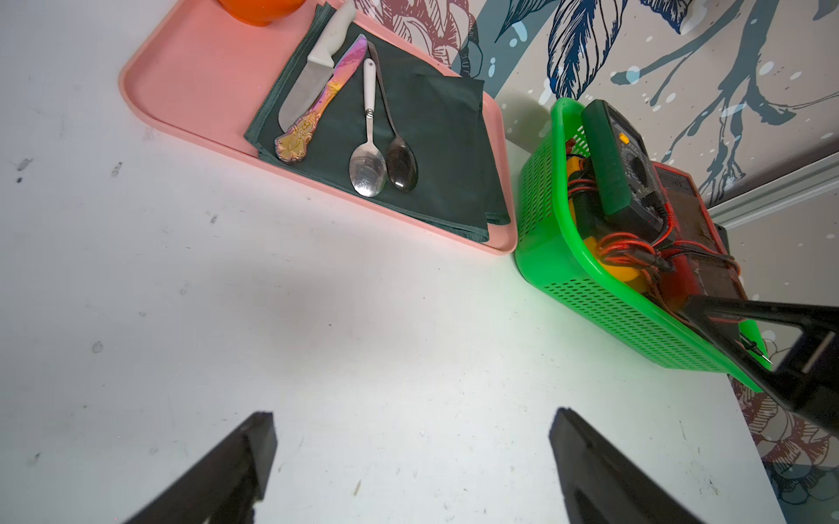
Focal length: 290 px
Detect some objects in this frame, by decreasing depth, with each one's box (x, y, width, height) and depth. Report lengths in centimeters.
- dark green cloth napkin: [245, 5, 265, 237], 33.7 cm
- metal spoon: [368, 40, 50, 153], 30.8 cm
- knife with white handle: [278, 0, 78, 131], 30.4 cm
- green plastic basket: [515, 98, 245, 293], 30.3 cm
- metal spoon: [349, 59, 38, 138], 28.1 cm
- colorful patterned knife: [275, 34, 92, 130], 25.5 cm
- green multimeter: [582, 100, 83, 142], 25.5 cm
- pink tray: [119, 0, 398, 254], 24.8 cm

